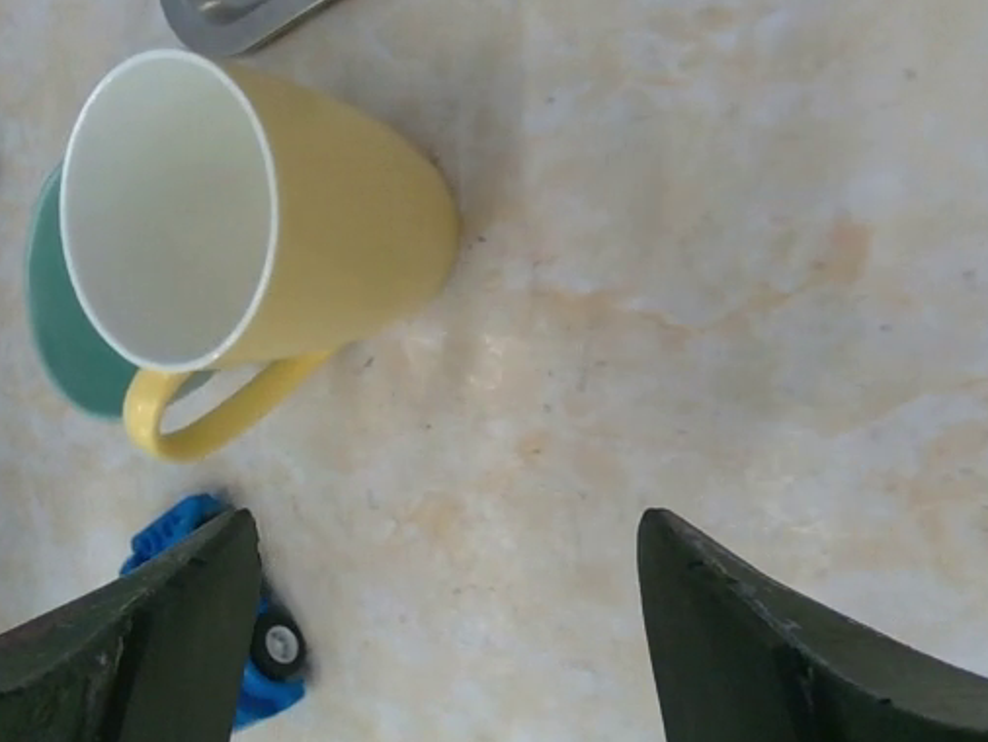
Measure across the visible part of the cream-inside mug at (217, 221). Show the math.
Real size ~ 9.5 cm
Edge pixels: (85, 315), (367, 117)
Apparent size = sqrt((367 - 85)**2 + (315 - 117)**2) = 345 px
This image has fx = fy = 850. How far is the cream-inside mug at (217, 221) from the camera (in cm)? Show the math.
Depth = focal length * real size / apparent size = 850 * 9.5 / 345 = 23.4 cm
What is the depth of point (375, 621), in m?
0.329
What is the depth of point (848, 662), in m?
0.084
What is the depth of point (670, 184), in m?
0.249
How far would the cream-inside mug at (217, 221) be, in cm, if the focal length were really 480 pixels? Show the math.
Depth = focal length * real size / apparent size = 480 * 9.5 / 345 = 13.2 cm
